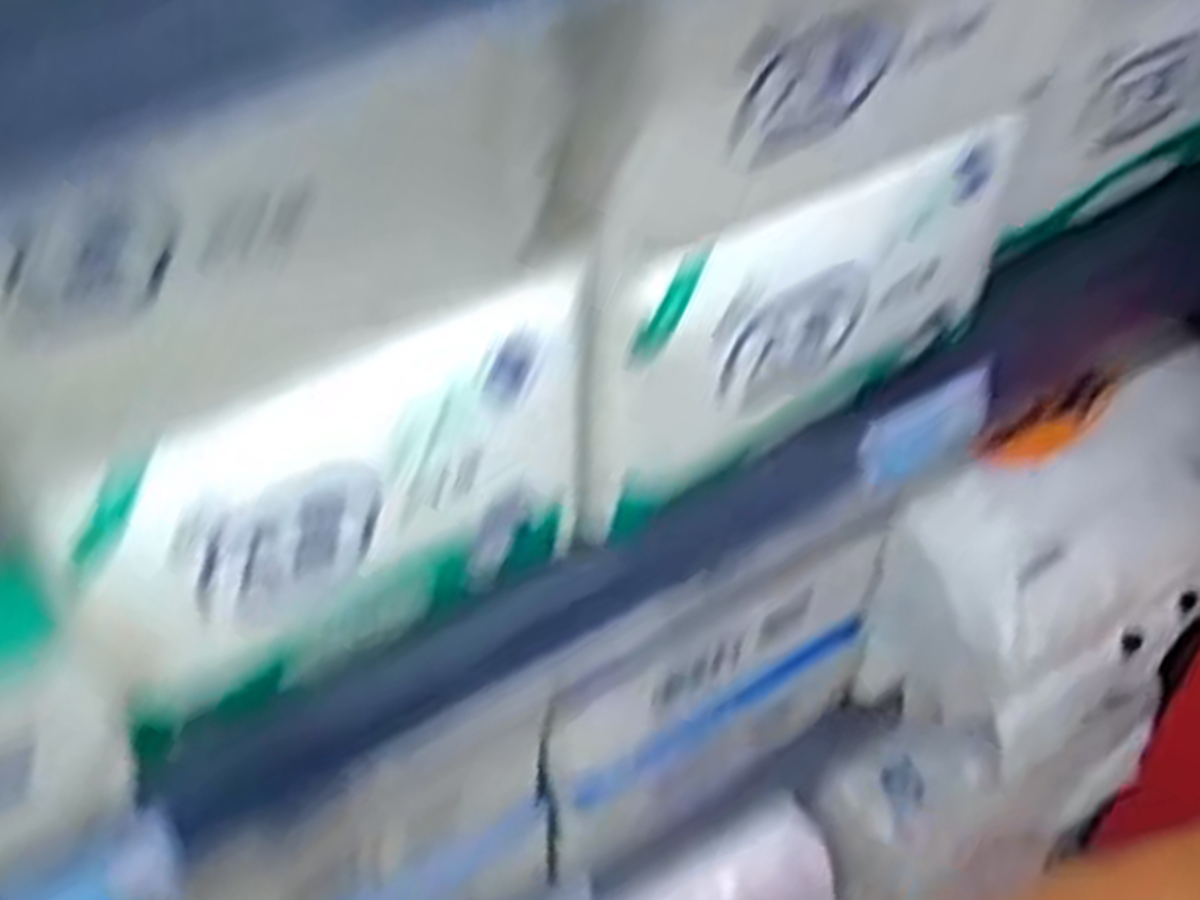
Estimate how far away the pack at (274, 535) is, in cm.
64.1
